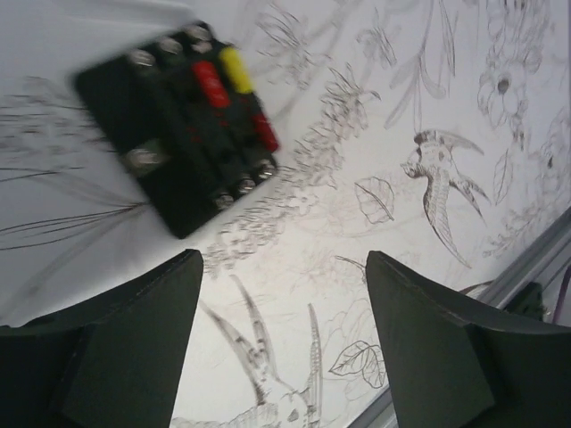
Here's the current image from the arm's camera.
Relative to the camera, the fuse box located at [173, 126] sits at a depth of 15 cm.
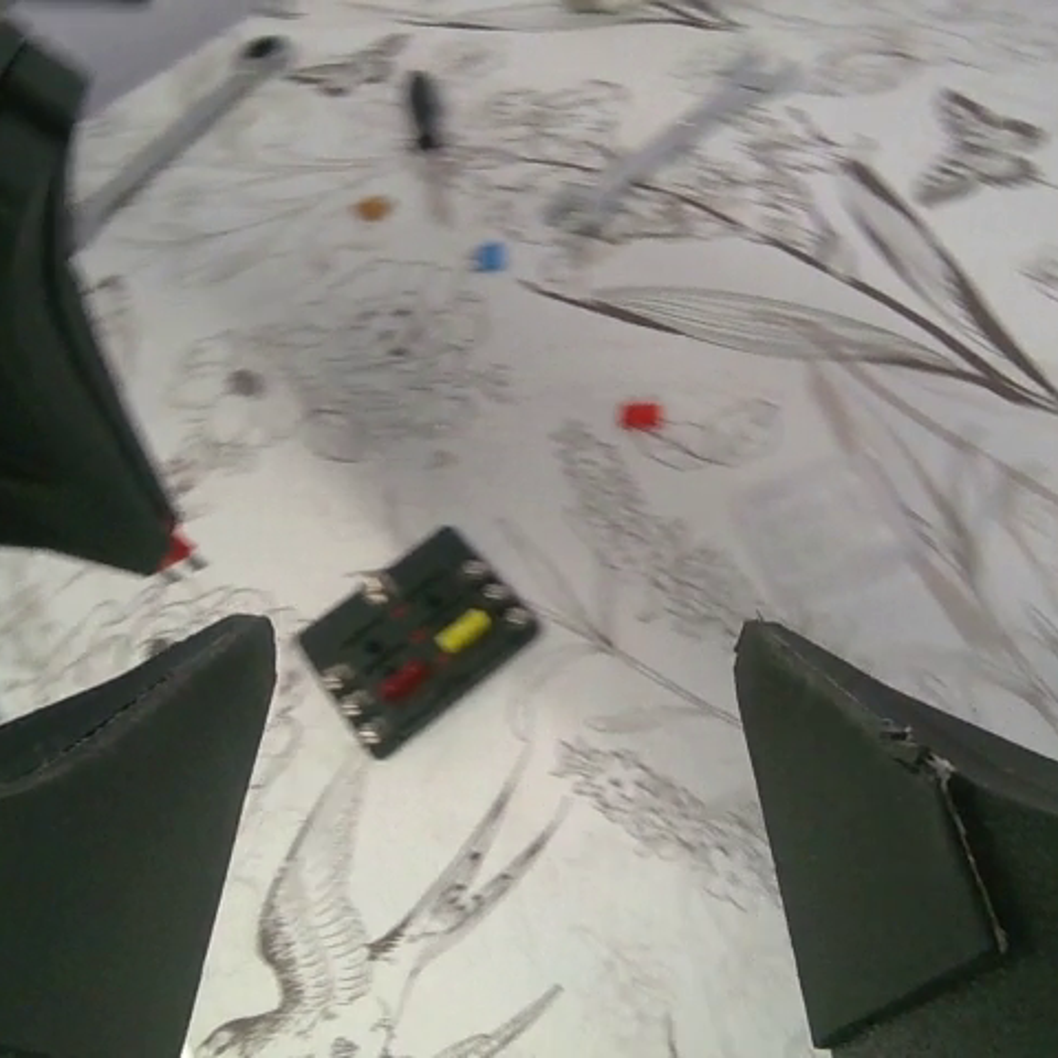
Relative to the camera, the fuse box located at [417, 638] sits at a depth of 35 cm.
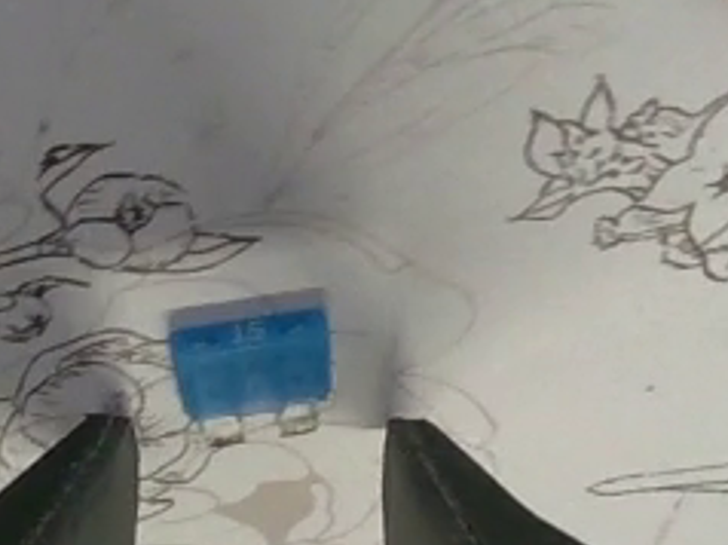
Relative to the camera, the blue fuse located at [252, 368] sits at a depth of 15 cm.
